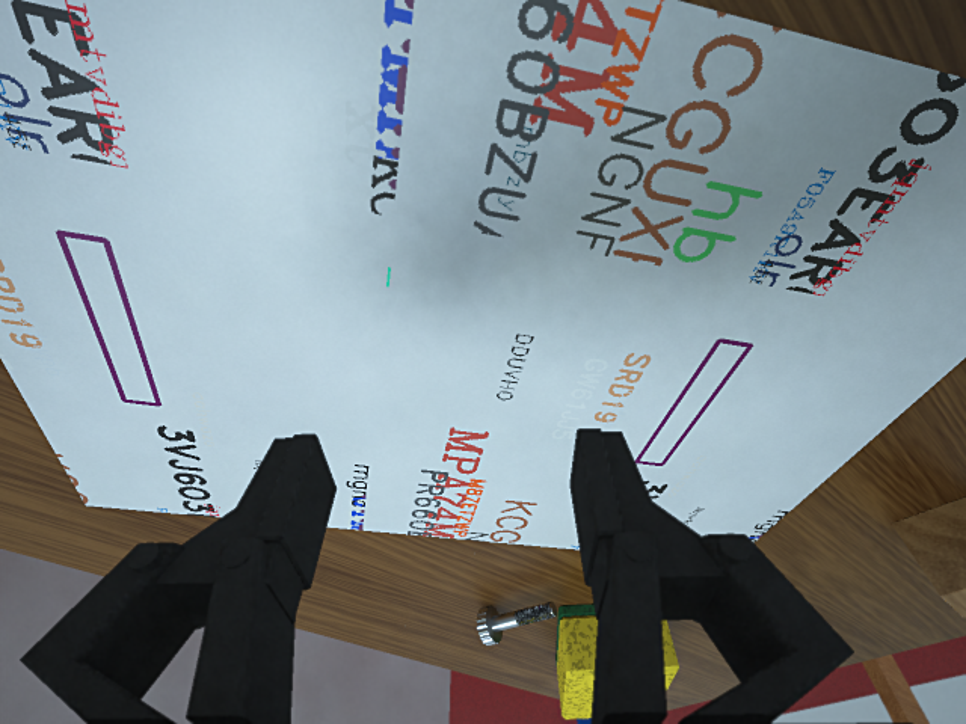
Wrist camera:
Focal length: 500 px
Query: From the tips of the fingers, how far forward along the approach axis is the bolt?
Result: Something like 4.8 centimetres.
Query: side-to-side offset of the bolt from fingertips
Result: For the bolt: 1.6 centimetres to the right.
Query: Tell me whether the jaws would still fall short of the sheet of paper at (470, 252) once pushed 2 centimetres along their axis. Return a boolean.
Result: True
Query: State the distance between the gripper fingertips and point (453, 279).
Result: Estimated at 5.3 centimetres.
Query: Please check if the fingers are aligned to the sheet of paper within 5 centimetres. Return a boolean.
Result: True
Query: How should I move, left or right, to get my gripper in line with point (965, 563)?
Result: From what I can see, right.
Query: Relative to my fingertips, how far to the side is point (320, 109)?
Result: About 2.8 centimetres to the left.
